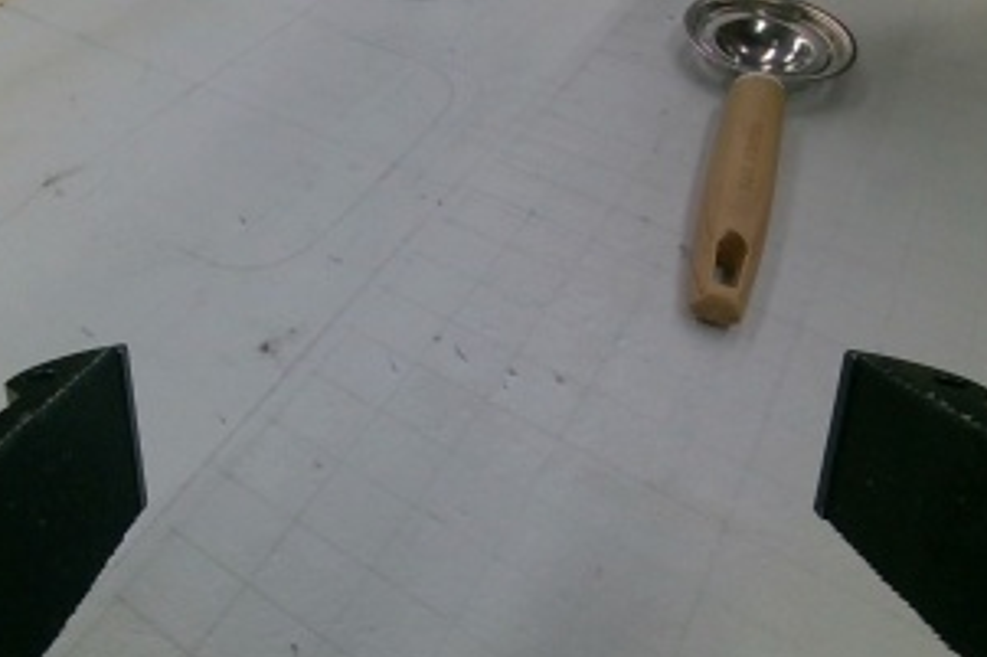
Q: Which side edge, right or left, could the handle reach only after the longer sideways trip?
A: left
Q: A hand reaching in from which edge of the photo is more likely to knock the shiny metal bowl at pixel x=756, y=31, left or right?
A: right
